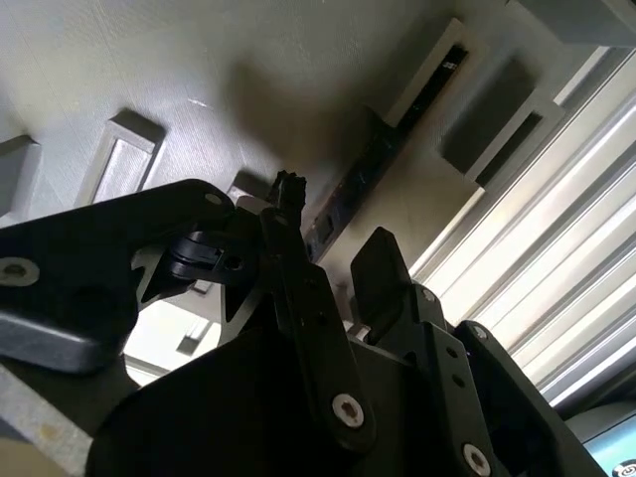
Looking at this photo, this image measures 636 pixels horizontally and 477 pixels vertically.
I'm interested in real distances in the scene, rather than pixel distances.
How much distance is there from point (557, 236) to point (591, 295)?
0.048 metres

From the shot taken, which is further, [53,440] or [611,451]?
[611,451]

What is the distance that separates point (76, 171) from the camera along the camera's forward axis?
149 millimetres

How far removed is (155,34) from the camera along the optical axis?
129mm

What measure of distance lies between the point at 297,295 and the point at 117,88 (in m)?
0.106

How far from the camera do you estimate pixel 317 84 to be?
14.0 centimetres

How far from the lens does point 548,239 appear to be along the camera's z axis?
0.188 metres

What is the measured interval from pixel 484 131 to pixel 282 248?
0.294ft

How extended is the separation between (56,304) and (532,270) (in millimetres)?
202

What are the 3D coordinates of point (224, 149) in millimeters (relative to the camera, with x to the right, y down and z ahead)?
(-35, -33, 149)

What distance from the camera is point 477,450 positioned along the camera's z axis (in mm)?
65

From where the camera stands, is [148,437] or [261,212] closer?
[148,437]

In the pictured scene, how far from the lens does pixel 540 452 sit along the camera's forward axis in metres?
0.077

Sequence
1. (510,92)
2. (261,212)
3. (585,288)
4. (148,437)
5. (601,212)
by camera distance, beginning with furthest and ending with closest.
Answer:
1. (585,288)
2. (601,212)
3. (510,92)
4. (261,212)
5. (148,437)

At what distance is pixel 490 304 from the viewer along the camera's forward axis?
0.676 feet

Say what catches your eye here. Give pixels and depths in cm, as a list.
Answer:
- tray (199, 59): 13.3 cm
- ram (370, 178): 13.9 cm

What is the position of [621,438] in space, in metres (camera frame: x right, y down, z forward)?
(0.165, 0.109, 0.211)

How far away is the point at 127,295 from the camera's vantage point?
0.227 feet
